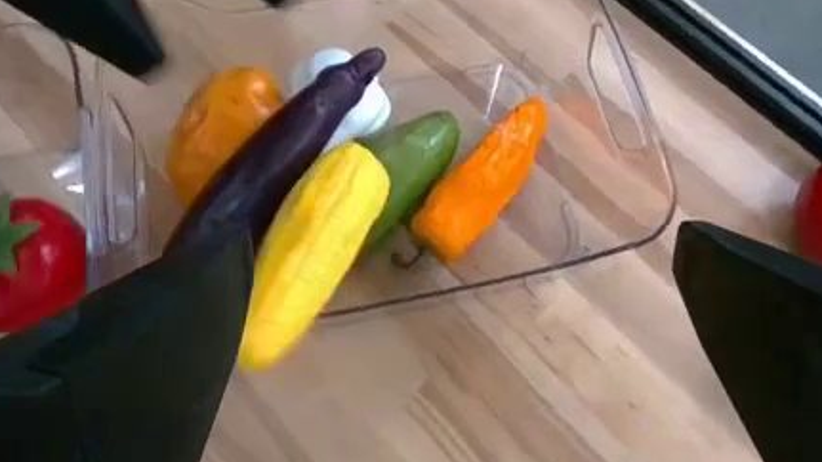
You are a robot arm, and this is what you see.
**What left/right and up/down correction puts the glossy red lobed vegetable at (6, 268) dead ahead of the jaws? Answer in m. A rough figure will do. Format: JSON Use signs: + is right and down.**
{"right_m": -0.21, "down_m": 0.10}

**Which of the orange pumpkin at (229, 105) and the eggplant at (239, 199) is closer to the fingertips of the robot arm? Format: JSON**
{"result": "eggplant"}

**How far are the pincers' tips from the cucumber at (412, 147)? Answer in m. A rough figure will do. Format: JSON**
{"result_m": 0.25}

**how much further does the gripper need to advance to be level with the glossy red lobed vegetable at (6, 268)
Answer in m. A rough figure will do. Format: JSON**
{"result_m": 0.16}

